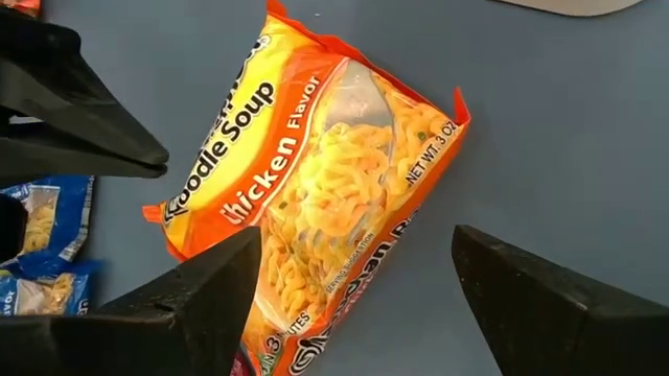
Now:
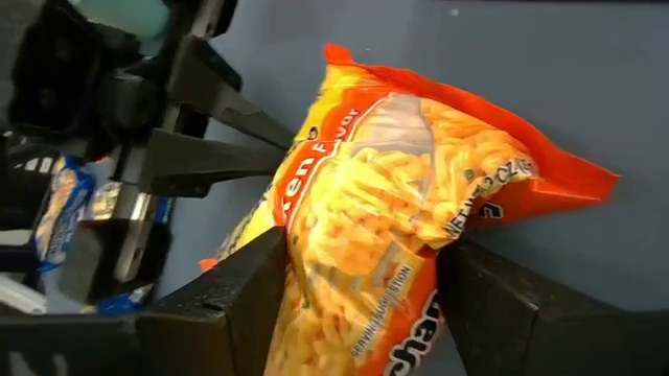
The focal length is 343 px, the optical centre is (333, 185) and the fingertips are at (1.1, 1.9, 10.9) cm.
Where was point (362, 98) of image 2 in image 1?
[317, 67]
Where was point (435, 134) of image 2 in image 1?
[391, 105]
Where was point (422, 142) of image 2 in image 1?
[383, 114]
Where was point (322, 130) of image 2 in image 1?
[282, 94]
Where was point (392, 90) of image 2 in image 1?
[342, 57]
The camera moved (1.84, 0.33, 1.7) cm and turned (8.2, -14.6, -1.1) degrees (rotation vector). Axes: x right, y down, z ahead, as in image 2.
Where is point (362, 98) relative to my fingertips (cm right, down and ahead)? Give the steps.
Same point in image 1: (317, 67)
Lens distortion: small
Without the rotation = (317, 67) rotated by (-8.2, 14.6, 1.1) degrees = (406, 119)
Parallax in x = 406 - 362 = 44 px
Pixels from centre = 406 - 333 = 73 px
Depth = (focal length · move right - pixels from centre · move ahead) / parallax = (343 · 1.84 - 73 · 1.7) / 44 = (631.12 - 124.1) / 44 = 507.02 / 44 = 11.5 cm
Right of the camera = (x - centre x) · depth / focal length = (362 - 333) · 11.5 / 343 = 1.0 cm
Down from the camera = (y - centre y) · depth / focal length = (98 - 185) · 11.5 / 343 = -2.9 cm
From the fingertips = (right, down, depth) - fingertips = (1.0, -2.9, 11.5) - (1.1, 1.9, 10.9) = (-0.1, -4.8, 0.6) cm
Between the fingers? no
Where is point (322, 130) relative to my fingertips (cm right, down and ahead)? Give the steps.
Same point in image 1: (282, 94)
Lens distortion: small
Without the rotation = (282, 94) rotated by (-8.2, 14.6, 1.1) degrees = (371, 145)
Parallax in x = 371 - 322 = 49 px
Pixels from centre = 371 - 333 = 38 px
Depth = (focal length · move right - pixels from centre · move ahead) / parallax = (343 · 1.84 - 38 · 1.7) / 49 = (631.12 - 64.6) / 49 = 566.52 / 49 = 11.6 cm
Right of the camera = (x - centre x) · depth / focal length = (322 - 333) · 11.6 / 343 = -0.4 cm
Down from the camera = (y - centre y) · depth / focal length = (130 - 185) · 11.6 / 343 = -1.9 cm
From the fingertips = (right, down, depth) - fingertips = (-0.4, -1.9, 11.6) - (1.1, 1.9, 10.9) = (-1.5, -3.8, 0.7) cm
Between the fingers? no
